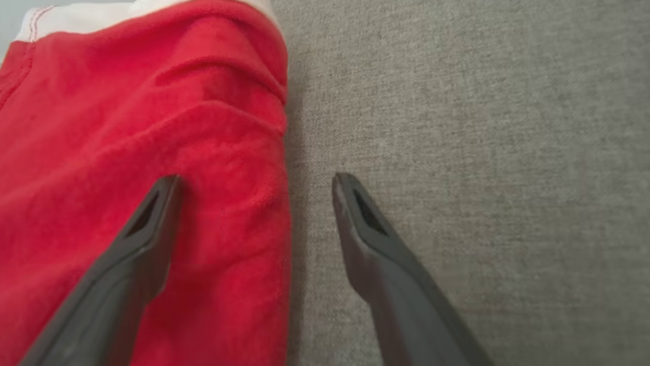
Is pixel (43, 230) less than 7 centimeters from the camera? (yes/no)
No
How distant is pixel (529, 60) from the garment at (84, 162)?
13.6 centimeters
Depth to the garment at (84, 162), please.
10.8 centimeters
Work out whether pixel (382, 89) or pixel (27, 280) is the more distant one.
Pixel (382, 89)
Which is at less depth: pixel (199, 171) or pixel (399, 48)?
Pixel (199, 171)
Estimate the true distance between pixel (627, 102) and pixel (27, 280).
16.6 centimeters
the camera and pixel (627, 102) less than 6 centimeters apart? (yes/no)
No
